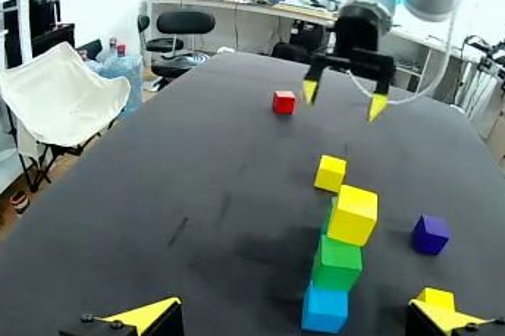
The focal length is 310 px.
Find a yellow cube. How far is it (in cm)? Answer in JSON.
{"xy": [353, 222], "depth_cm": 21.9}
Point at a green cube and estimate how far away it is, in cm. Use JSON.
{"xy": [339, 264], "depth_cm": 21.5}
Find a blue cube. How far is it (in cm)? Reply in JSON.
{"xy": [326, 305], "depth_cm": 22.0}
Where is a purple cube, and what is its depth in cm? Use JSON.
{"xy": [430, 235], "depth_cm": 30.5}
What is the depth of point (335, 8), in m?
2.558
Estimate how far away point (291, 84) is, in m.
0.645
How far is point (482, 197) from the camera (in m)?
0.439
